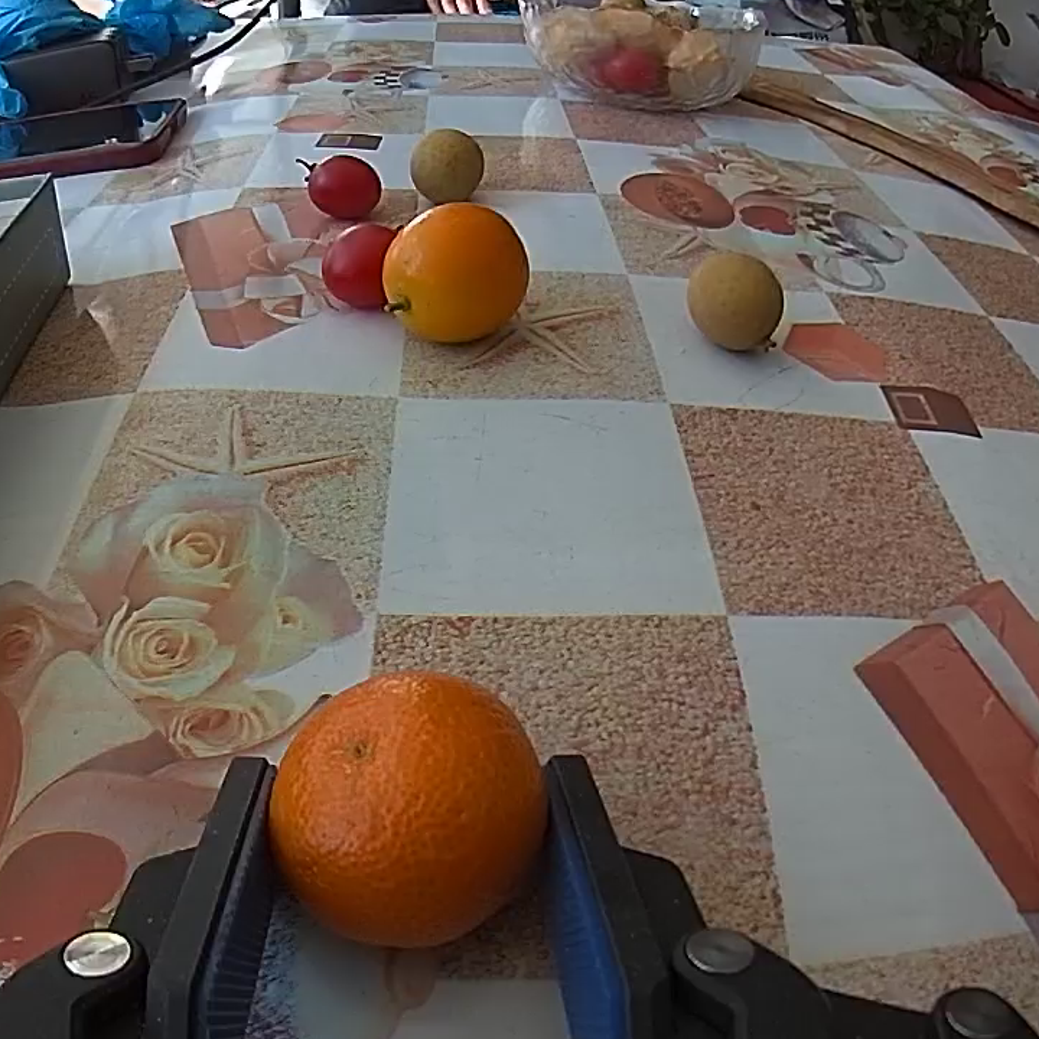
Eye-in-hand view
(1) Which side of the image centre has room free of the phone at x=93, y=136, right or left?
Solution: Right
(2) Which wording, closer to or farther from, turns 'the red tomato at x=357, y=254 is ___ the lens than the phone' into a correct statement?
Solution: Closer to
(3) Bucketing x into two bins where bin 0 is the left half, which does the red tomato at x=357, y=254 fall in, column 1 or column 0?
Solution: Column 0
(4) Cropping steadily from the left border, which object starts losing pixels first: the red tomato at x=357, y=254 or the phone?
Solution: The phone
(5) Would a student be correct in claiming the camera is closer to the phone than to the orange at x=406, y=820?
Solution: No
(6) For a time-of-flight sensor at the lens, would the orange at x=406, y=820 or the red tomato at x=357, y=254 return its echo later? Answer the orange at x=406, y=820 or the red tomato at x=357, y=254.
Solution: The red tomato
